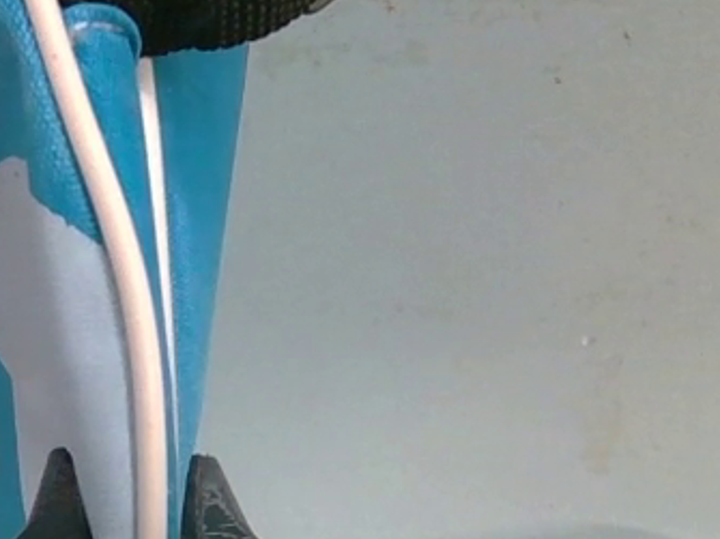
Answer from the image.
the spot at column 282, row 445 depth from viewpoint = 29.2 centimeters
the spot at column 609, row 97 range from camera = 27.7 centimeters
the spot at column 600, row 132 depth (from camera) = 27.8 centimeters
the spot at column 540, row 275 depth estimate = 28.2 centimeters
